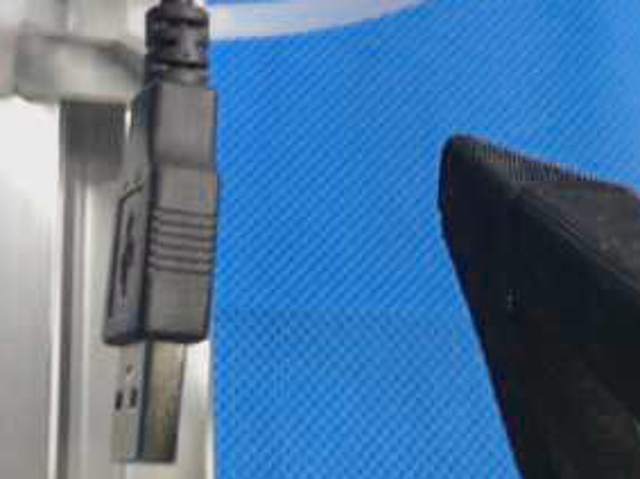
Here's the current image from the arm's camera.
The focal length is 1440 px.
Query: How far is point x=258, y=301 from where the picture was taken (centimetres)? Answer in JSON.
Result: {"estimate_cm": 20.2}
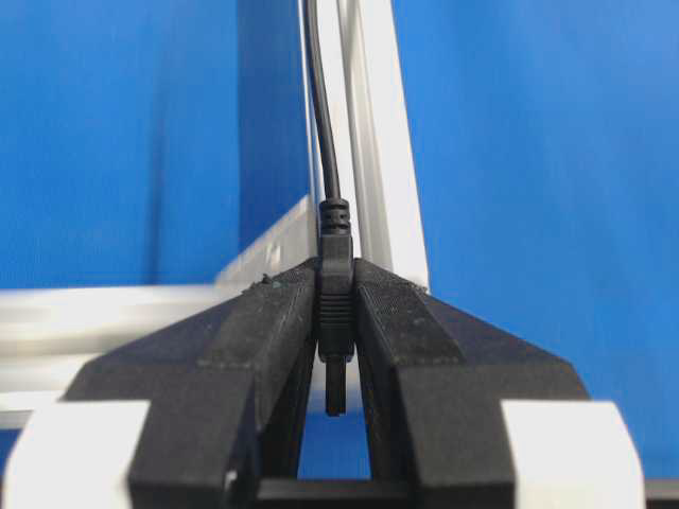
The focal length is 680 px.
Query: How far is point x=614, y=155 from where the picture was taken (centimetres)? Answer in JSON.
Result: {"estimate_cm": 25.6}
